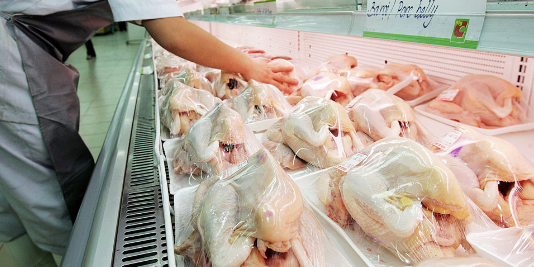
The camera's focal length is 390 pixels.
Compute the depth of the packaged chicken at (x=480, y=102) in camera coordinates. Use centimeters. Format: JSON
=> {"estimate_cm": 92}
